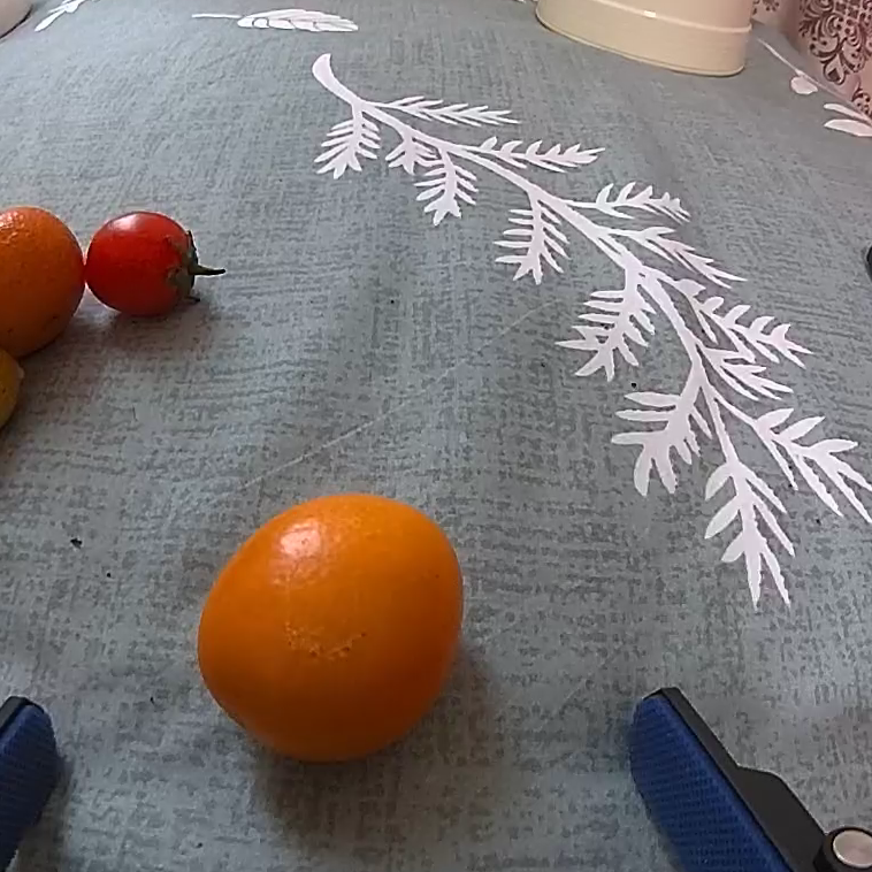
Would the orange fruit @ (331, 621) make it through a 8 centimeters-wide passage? yes
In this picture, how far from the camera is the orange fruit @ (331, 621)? 0.09 meters
